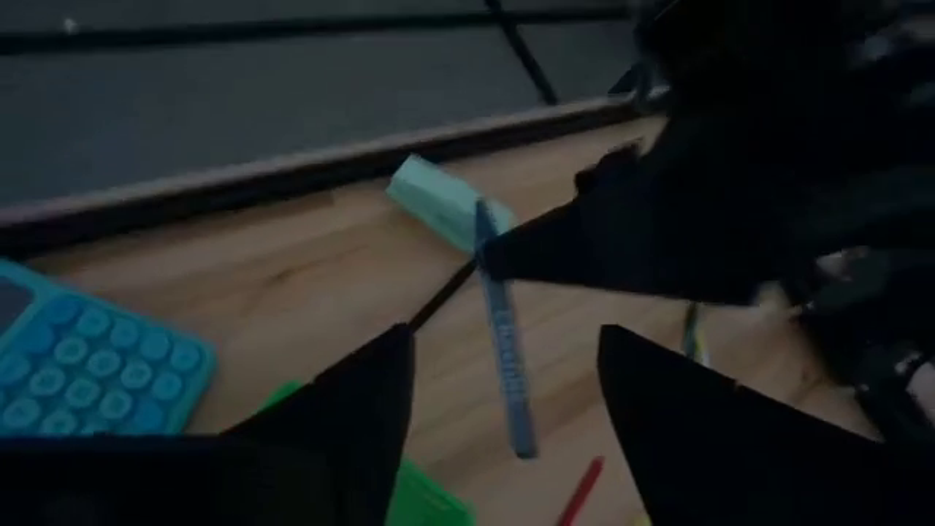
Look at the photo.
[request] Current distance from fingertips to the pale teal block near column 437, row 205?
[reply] approx. 32.0 centimeters
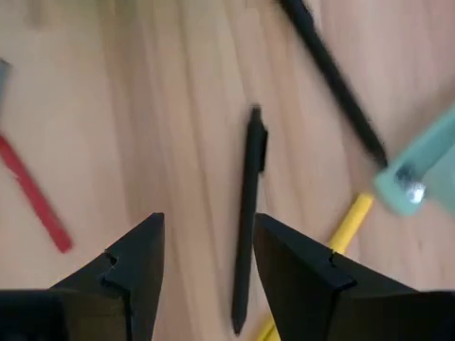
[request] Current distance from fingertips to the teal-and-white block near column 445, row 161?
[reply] approx. 14.1 centimeters
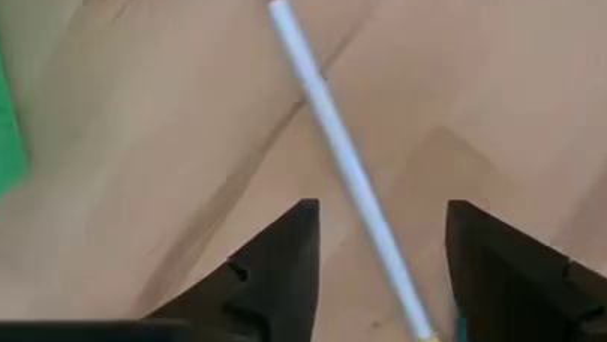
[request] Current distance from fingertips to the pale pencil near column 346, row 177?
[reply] approx. 8.5 centimeters
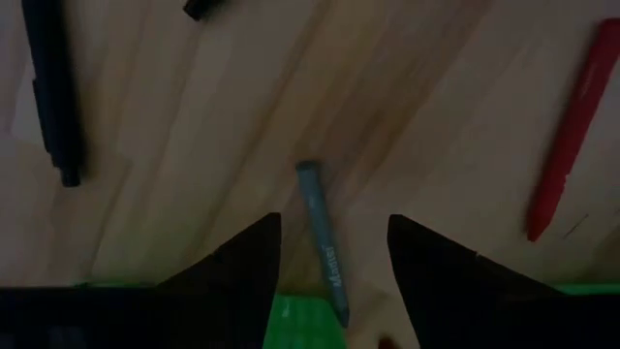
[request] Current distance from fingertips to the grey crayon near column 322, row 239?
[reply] approx. 3.0 centimeters
